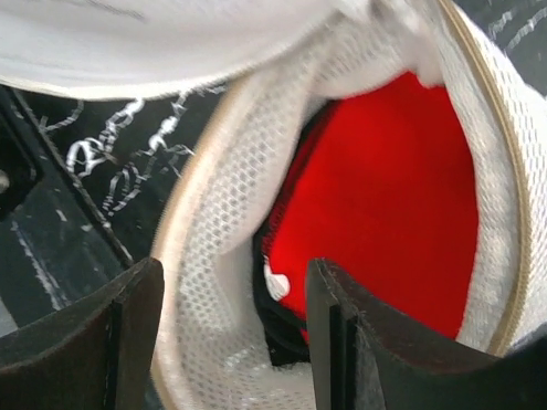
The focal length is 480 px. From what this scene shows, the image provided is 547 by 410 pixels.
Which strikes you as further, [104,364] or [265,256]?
[265,256]

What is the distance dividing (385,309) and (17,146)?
0.385 m

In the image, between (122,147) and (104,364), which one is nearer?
(104,364)

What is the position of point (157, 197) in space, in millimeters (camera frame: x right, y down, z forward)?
(-86, -6, 351)

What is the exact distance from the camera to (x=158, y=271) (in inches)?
5.62

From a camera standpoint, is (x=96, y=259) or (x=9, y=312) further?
(x=9, y=312)

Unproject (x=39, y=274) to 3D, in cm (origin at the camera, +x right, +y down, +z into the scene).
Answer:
(-19.5, 5.8, 39.1)

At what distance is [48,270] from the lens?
39.0 cm

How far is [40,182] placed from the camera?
0.393 meters

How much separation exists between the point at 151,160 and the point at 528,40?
0.829 feet

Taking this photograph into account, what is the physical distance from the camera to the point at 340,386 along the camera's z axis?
0.100 metres

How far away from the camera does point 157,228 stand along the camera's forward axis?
13.81 inches

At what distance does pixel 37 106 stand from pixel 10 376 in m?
0.390

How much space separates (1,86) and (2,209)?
106mm

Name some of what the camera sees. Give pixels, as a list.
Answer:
- bra (392, 202)

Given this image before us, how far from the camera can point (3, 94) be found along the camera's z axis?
0.406m

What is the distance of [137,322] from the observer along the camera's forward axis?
116 mm

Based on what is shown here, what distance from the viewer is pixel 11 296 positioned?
0.402 m
